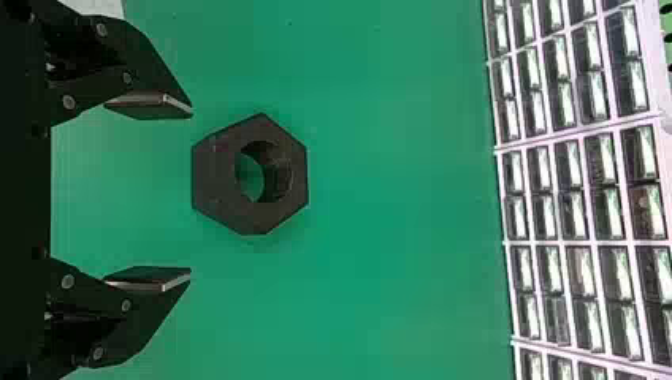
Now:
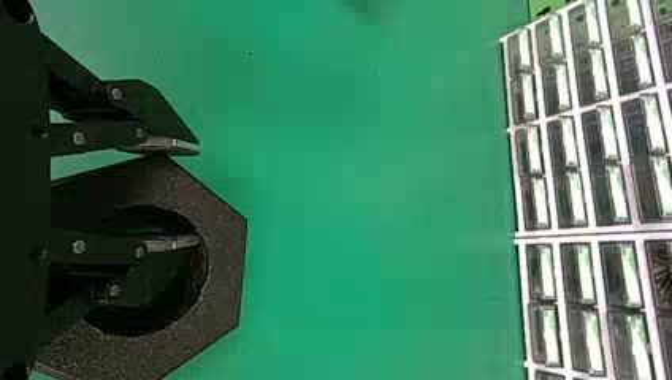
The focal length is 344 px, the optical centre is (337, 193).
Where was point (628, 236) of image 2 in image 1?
[573, 135]
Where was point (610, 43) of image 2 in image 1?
out of view
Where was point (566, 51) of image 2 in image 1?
out of view
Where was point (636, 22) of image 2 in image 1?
out of view
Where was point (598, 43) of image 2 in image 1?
out of view
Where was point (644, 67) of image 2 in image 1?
[588, 0]
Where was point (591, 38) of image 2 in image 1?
out of view
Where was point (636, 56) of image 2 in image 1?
out of view
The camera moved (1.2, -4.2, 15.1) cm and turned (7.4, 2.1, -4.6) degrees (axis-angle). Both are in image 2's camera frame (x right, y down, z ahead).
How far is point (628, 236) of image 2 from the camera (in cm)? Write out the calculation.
Same point in image 1: (573, 135)
Lens distortion: small
With the camera's turn undone = (573, 135) rotated by (-7.4, -2.1, 4.6) degrees = (555, 199)
Disparity in x = 555 − 628 = -73 px
Pixels from centre = 555 − 337 = 218 px
Depth = (focal length × move right − pixels from centre × move ahead) ÷ disparity = (344 × 1.2 − 218 × 15.1) ÷ (-73) = (412.8 − 3291.8) ÷ (-73) = -2879 ÷ (-73) = 39.4 cm
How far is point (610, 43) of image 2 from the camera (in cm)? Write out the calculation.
Same point in image 1: out of view, so can't triangulate
Depth by eye ≈ 43.2 cm
